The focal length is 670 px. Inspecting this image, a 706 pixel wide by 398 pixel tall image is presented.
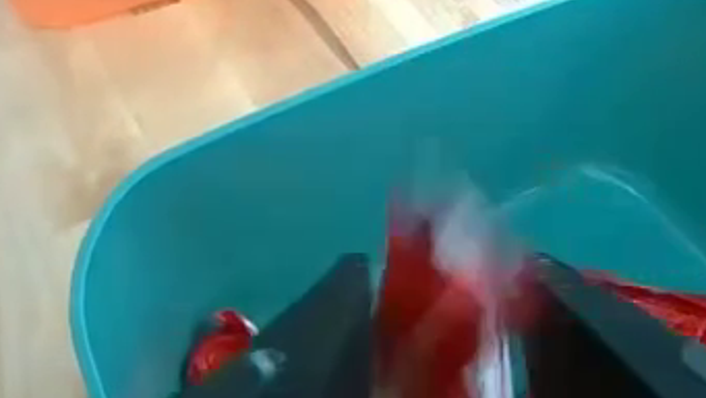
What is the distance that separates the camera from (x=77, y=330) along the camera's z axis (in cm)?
13.0

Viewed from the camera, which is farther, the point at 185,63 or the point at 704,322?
the point at 185,63

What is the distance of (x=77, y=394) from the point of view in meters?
0.20

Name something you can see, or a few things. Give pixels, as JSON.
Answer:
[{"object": "blurred red candy", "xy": [454, 272]}]

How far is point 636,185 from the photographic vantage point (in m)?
0.25

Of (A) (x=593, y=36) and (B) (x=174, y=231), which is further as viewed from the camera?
(A) (x=593, y=36)

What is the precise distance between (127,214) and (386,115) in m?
0.07

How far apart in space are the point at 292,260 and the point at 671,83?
140 mm

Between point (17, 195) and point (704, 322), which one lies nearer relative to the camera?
point (704, 322)

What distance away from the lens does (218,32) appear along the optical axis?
0.984ft

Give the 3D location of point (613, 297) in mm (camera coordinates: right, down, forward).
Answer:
(35, 13, 89)

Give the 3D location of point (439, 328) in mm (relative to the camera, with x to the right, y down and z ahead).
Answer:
(15, 22, 114)

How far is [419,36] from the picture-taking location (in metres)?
0.30

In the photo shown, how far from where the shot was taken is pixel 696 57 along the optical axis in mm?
210

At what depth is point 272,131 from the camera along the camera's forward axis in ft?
0.55

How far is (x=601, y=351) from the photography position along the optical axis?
7.7 cm

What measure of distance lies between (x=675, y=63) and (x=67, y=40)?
243mm

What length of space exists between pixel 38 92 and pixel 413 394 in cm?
22.4
